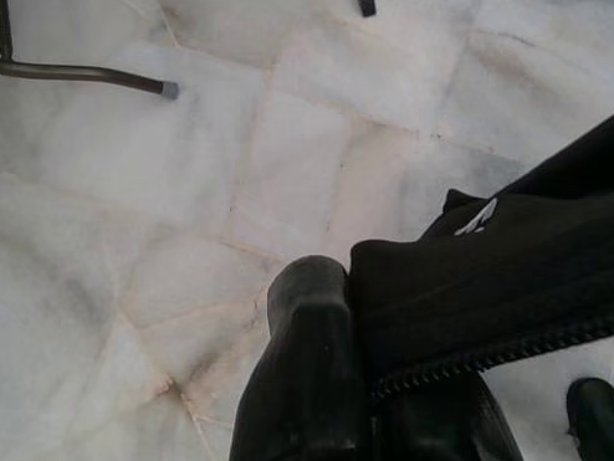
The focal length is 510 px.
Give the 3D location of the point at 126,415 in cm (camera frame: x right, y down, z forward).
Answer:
(-24.8, 25.4, 68.0)

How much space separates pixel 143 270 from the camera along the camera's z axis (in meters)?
0.713

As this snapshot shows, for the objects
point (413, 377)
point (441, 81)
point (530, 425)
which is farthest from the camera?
point (441, 81)

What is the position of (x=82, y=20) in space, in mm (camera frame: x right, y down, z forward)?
(-380, -355, 843)

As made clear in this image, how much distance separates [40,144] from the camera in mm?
793

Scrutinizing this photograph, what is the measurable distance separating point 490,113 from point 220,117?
0.404m

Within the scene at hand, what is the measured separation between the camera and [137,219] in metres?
0.735

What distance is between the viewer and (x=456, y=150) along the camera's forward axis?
729 mm

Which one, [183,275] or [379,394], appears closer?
[379,394]

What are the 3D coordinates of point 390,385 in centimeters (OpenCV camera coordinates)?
(1.1, 2.0, 6.3)

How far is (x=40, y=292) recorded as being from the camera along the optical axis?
718 millimetres

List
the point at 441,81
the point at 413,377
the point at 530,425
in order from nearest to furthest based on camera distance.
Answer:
the point at 413,377, the point at 530,425, the point at 441,81

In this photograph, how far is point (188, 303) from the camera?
695 mm

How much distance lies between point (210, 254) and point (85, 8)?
1.632 feet

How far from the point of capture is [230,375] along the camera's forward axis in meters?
0.684

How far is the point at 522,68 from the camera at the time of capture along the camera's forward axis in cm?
75.8

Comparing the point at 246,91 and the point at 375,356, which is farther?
the point at 246,91

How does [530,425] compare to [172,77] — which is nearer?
[530,425]

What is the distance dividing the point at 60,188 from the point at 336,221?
42.6cm

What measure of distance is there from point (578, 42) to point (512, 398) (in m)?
0.537

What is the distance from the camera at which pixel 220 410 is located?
67.4 cm

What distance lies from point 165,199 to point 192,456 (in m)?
0.360

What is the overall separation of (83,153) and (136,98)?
0.388ft
